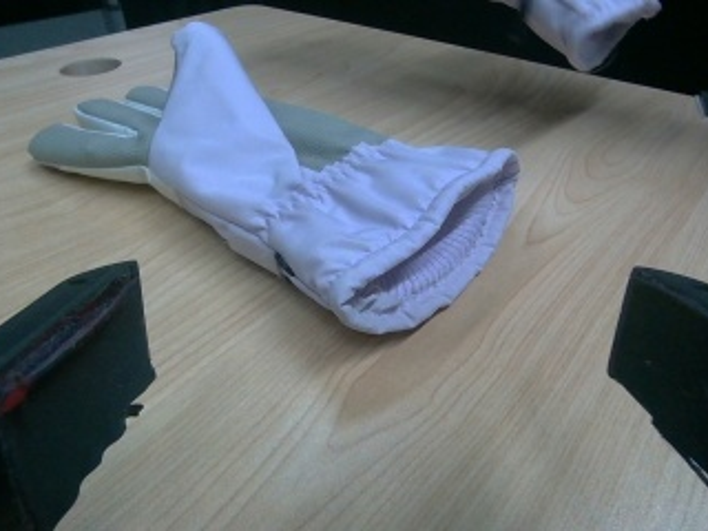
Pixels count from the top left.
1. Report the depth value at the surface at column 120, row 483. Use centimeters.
13
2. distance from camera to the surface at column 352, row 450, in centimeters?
14
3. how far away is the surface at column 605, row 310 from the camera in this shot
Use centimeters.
18
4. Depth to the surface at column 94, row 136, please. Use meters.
0.24
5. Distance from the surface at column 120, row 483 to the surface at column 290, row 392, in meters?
0.05
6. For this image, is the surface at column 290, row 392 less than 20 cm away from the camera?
Yes
